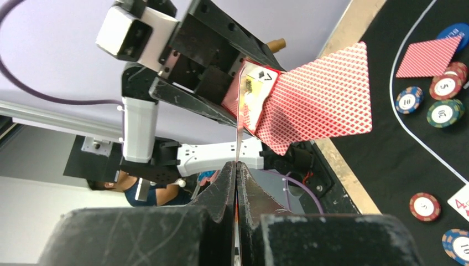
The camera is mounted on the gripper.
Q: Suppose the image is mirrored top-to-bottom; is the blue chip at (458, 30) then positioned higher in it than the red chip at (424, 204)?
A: no
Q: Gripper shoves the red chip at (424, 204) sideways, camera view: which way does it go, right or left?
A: right
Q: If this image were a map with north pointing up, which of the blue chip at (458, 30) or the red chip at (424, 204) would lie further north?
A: the blue chip
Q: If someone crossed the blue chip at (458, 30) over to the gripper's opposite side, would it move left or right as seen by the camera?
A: left
